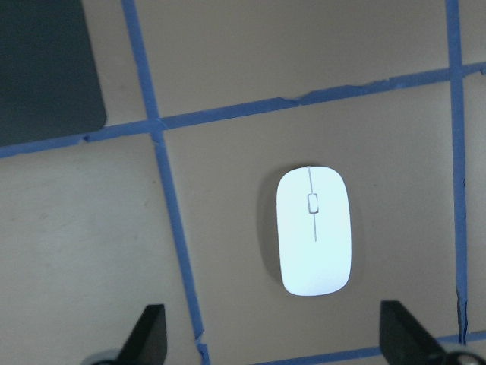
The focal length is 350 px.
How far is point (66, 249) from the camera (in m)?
0.313
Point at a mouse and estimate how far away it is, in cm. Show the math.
Position in the image: (313, 203)
Edge pixels: (310, 166), (317, 295)
Size in the image = √((317 − 310)² + (295 − 166)²) = 129 px
Actual size ≈ 11.4 cm
Distance = focal length × actual size ÷ size in the image = 350 × 11.4 ÷ 129 = 30.9 cm
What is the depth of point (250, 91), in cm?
28.0
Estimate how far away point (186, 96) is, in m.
0.281
